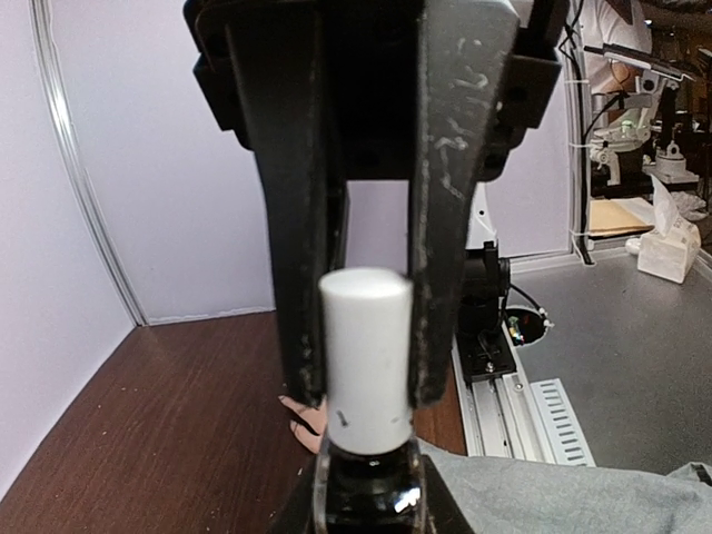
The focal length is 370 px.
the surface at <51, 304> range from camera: 0.574 m
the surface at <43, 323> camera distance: 0.548 m
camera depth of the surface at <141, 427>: 0.472 m
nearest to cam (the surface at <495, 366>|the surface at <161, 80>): the surface at <495, 366>
